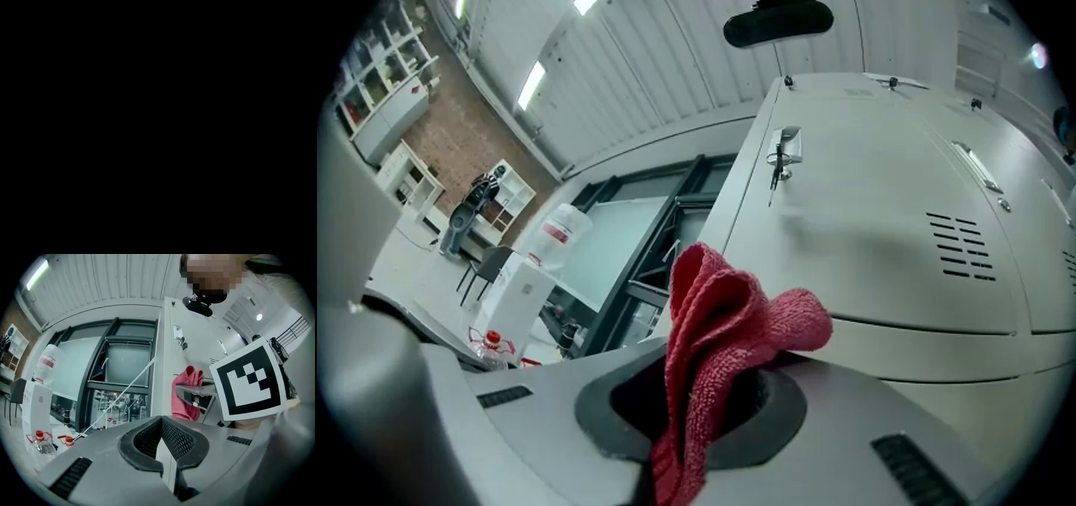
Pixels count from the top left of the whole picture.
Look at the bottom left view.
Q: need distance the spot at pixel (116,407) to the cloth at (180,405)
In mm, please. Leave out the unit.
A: 1181
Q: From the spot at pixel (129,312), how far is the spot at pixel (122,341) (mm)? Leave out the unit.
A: 844
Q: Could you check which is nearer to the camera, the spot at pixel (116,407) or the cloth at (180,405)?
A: cloth at (180,405)
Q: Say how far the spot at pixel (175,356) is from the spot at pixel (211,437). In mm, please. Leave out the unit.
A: 235
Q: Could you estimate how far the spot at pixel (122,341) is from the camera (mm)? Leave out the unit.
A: 1121
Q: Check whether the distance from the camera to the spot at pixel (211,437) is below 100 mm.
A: Yes
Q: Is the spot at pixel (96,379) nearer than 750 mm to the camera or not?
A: No
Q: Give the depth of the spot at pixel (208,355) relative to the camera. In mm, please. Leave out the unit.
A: 281
